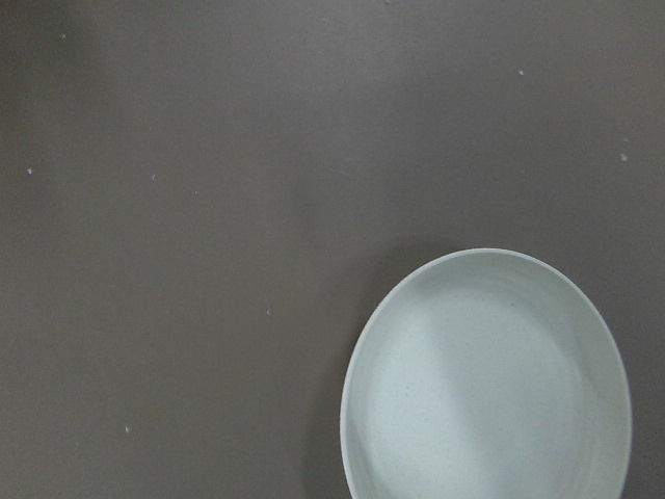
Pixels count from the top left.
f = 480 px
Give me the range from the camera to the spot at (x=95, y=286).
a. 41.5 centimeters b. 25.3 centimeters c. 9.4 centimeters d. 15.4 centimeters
b.
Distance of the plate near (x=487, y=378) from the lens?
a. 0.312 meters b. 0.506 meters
a.
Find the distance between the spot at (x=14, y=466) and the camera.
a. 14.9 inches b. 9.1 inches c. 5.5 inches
b.
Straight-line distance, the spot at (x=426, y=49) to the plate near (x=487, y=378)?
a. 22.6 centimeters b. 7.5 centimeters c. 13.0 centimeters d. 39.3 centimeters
a.
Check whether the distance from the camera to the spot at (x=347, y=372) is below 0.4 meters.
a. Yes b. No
a.
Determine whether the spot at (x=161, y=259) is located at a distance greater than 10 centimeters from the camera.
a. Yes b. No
a.
